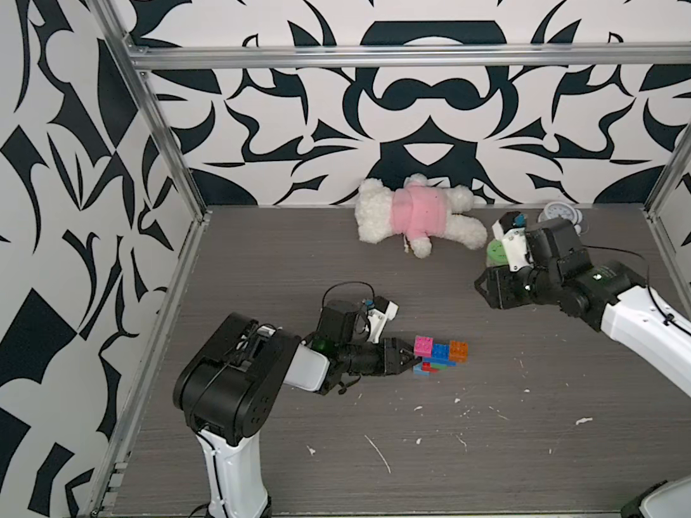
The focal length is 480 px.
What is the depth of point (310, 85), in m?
1.018
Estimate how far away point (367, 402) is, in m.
0.910
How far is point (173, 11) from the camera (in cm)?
89.2
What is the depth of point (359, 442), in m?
0.866
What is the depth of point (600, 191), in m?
1.249
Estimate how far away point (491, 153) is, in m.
1.158
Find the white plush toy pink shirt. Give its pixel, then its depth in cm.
(418, 211), 109.8 cm
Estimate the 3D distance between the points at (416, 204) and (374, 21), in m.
0.386
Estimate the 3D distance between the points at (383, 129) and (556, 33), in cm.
41.1
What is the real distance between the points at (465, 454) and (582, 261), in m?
0.425
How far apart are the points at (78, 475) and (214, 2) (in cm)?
86.8
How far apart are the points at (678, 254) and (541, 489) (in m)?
0.713
